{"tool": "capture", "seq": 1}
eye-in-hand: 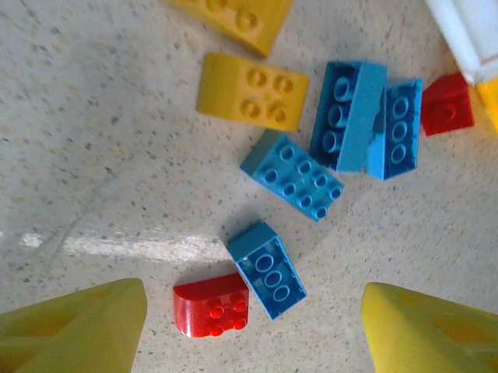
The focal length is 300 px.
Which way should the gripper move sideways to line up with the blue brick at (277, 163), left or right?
right
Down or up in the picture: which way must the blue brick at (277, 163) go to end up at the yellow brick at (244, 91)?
up
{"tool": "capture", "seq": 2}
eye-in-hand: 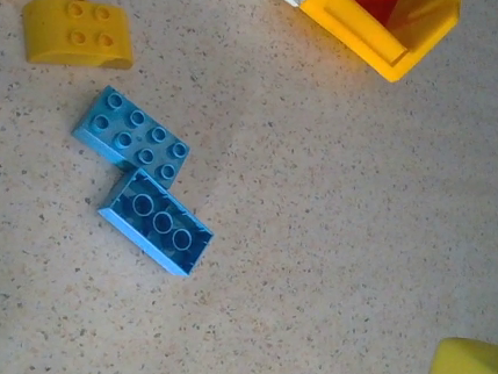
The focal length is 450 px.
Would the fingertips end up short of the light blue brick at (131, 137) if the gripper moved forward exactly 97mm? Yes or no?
Yes
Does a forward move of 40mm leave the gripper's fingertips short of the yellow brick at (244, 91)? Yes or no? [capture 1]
Yes
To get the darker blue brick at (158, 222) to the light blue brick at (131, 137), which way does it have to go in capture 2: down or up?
up
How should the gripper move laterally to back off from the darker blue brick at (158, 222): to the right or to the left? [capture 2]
right
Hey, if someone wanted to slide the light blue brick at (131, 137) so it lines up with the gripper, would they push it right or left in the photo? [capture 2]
right
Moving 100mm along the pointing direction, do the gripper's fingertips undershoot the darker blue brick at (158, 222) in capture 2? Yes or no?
Yes
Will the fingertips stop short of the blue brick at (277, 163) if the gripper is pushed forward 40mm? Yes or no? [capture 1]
Yes
